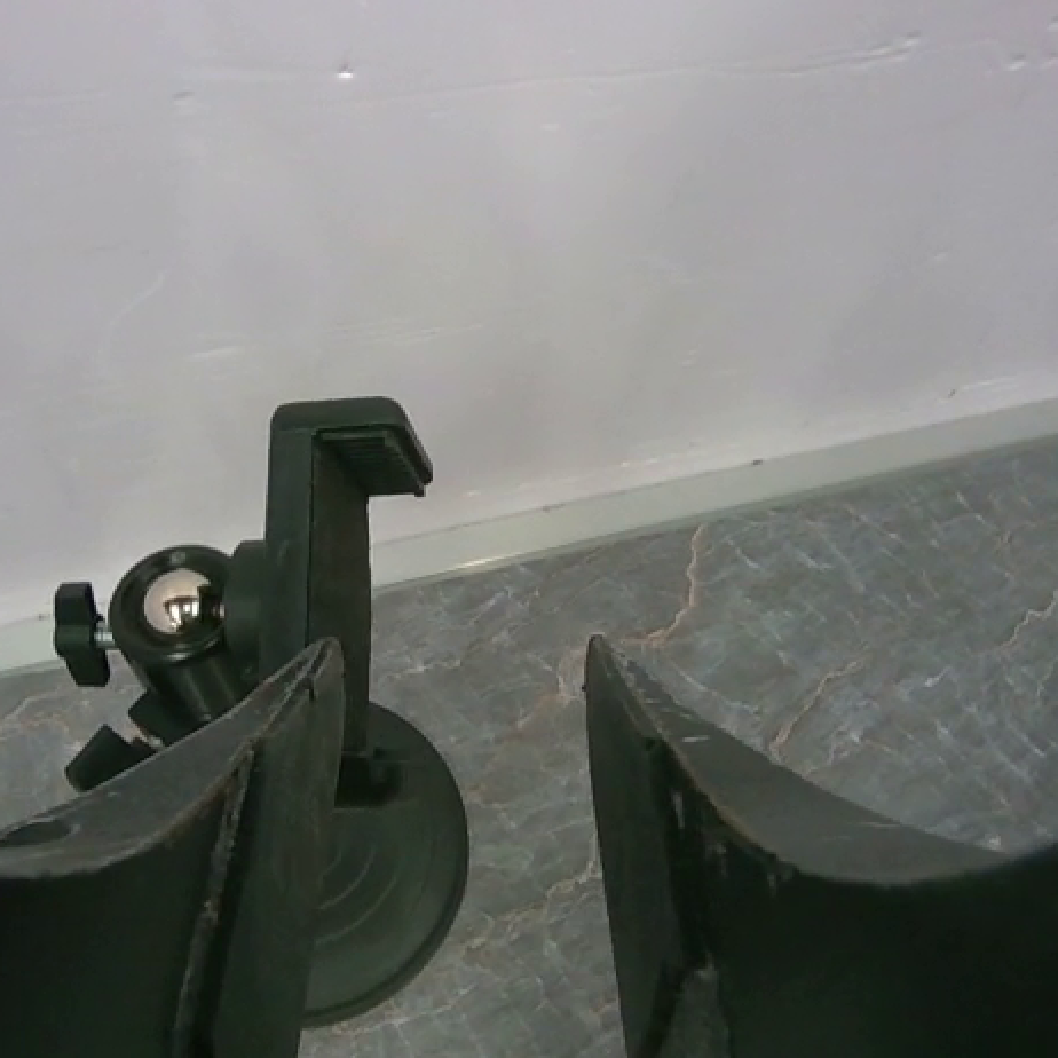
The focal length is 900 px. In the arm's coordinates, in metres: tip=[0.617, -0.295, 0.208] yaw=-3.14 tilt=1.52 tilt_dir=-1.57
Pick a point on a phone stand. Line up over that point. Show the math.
Phone stand: at (344, 573)
Where the gripper would land: (461, 945)
Gap right in the picture ≈ -0.023 m
Gap up in the picture ≈ 0.023 m
Picture right, in the arm's axes = (cos(yaw), sin(yaw)) = (cos(-3.14), sin(-3.14)) = (-1.000, -0.002)
Picture up, in the arm's axes = (-sin(yaw), cos(yaw)) = (0.002, -1.000)
Move = gap right × picture right + gap up × picture up = -0.023 × (-1.000, -0.002) + 0.023 × (0.002, -1.000) = (0.023, -0.023) m
New position = tip + move = (0.617, -0.295) + (0.023, -0.023) = (0.640, -0.318) m
Distance to move = √(0.023² + (-0.023)²) = 0.033 m
Already lined up (within 0.02 m)? 0.033 ≥ 0.02, so no
